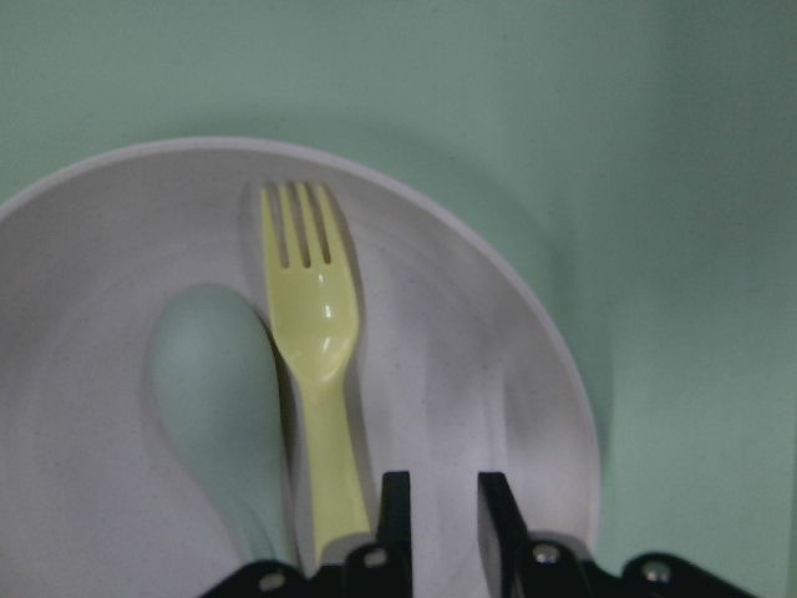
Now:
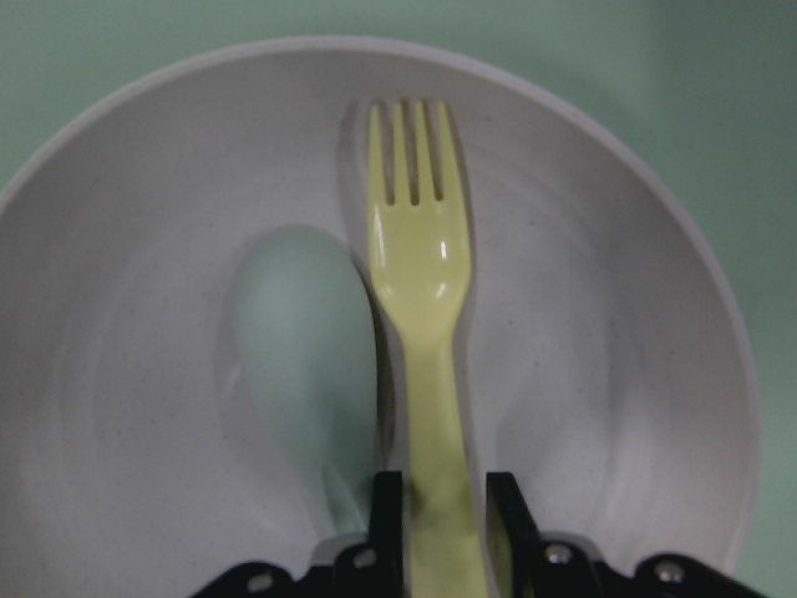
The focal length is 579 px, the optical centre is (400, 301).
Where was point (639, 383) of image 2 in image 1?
[513, 416]
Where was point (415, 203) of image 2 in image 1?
[307, 266]
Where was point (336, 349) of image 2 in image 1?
[241, 393]
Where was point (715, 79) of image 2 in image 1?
[567, 156]
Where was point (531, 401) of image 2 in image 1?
[419, 433]
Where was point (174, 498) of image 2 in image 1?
[108, 521]
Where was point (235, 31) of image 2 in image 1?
[149, 118]
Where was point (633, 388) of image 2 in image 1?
[508, 421]
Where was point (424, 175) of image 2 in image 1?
[312, 243]
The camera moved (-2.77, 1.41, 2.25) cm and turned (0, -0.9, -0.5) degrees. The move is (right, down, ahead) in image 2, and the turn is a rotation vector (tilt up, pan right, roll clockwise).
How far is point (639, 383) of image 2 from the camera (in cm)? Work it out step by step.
In image 1: (513, 416)
Lens distortion: small
Without the rotation = (513, 416) rotated by (0, 0.9, 0.5) degrees = (521, 417)
Parallax in x = 521 - 639 = -118 px
Pixels from centre = 521 - 400 = 121 px
Depth = (focal length * move right - pixels from centre * move ahead) / parallax = (579 * (-2.77) - 121 * 2.25) / (-118) = (-1603.83 - 272.25) / (-118) = -1876.08 / (-118) = 15.9 cm
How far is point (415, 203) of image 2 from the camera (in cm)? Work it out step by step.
In image 1: (307, 266)
Lens distortion: small
Without the rotation = (307, 266) rotated by (0, 0.9, 0.5) degrees = (317, 265)
Parallax in x = 317 - 415 = -98 px
Pixels from centre = 317 - 400 = -83 px
Depth = (focal length * move right - pixels from centre * move ahead) / parallax = (579 * (-2.77) - (-83) * 2.25) / (-98) = (-1603.83 - (-186.75)) / (-98) = -1417.08 / (-98) = 14.5 cm
